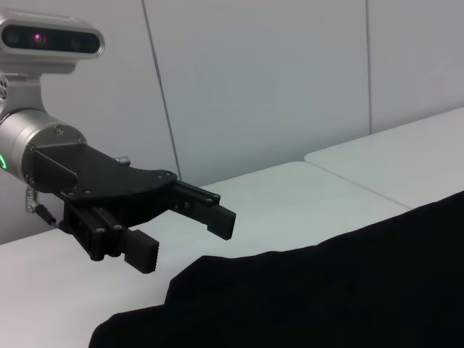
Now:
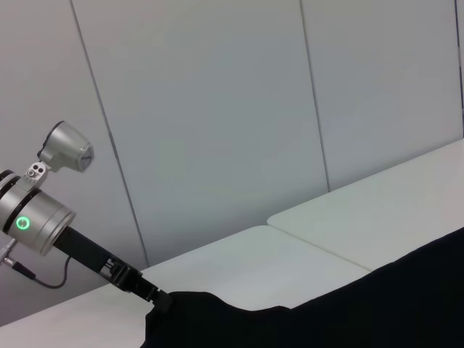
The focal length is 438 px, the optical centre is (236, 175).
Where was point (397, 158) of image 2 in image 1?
[447, 106]
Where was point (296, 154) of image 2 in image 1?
[341, 92]
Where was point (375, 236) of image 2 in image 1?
[417, 179]
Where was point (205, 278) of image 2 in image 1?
[240, 204]
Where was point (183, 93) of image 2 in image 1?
[232, 15]
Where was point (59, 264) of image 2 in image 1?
hidden
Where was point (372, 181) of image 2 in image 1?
[417, 127]
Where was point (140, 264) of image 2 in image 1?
hidden
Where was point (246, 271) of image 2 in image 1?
[281, 201]
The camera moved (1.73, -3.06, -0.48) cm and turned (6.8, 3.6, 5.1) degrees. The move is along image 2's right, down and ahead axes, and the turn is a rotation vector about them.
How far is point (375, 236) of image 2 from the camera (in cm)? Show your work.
In image 1: (417, 179)
Lens distortion: small
Corrected for the turn = (417, 179) rotated by (-6.8, -3.6, -5.1) degrees = (388, 216)
Disparity in y = 216 - 236 = -20 px
Pixels from centre = 216 - 175 = 41 px
Depth = (focal length * move down - pixels from centre * move ahead) / disparity = (438 * (-3.06) - 41 * (-0.48)) / (-20) = (-1340.28 - (-19.68)) / (-20) = -1320.6 / (-20) = 66.0 cm
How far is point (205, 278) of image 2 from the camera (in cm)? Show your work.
In image 1: (240, 204)
Lens distortion: small
Corrected for the turn = (240, 204) rotated by (-6.8, -3.6, -5.1) degrees = (217, 258)
Disparity in y = 258 - 278 = -20 px
Pixels from centre = 258 - 175 = 83 px
Depth = (focal length * move down - pixels from centre * move ahead) / disparity = (438 * (-3.06) - 83 * (-0.48)) / (-20) = (-1340.28 - (-39.84)) / (-20) = -1300.44 / (-20) = 65.0 cm
